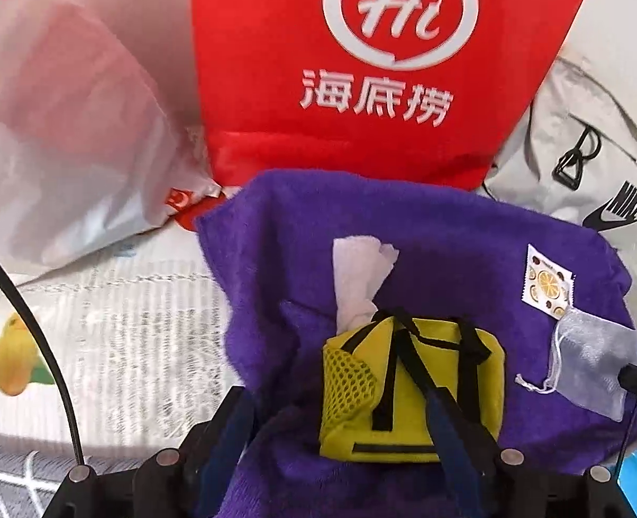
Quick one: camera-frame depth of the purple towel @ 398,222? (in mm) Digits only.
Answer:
229
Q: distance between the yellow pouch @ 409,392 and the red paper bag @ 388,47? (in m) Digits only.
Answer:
0.189
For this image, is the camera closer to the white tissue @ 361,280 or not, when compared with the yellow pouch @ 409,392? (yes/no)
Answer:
no
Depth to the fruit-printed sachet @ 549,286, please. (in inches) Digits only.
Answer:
9.2
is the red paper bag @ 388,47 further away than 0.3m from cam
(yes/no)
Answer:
no
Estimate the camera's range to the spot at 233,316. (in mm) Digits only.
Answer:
155
